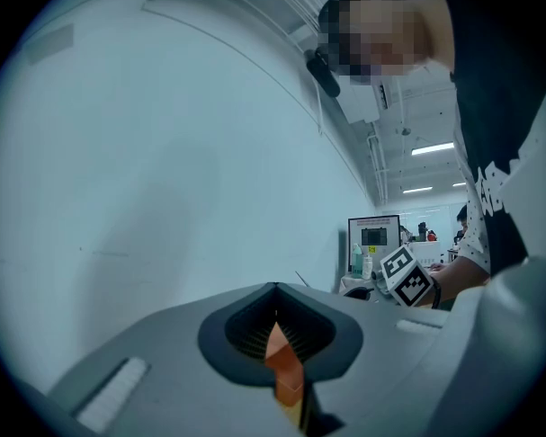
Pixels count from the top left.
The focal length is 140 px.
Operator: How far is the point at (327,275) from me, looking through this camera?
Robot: 96.4 centimetres
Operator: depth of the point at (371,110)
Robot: 137.0 centimetres
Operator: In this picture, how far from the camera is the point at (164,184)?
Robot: 30.7 centimetres
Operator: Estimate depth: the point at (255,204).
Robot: 53.1 centimetres
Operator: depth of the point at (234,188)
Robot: 46.9 centimetres
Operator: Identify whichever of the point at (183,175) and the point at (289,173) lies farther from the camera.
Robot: the point at (289,173)
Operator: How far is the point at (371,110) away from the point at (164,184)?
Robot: 249.3 centimetres
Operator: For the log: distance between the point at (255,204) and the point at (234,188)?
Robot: 10.5 centimetres
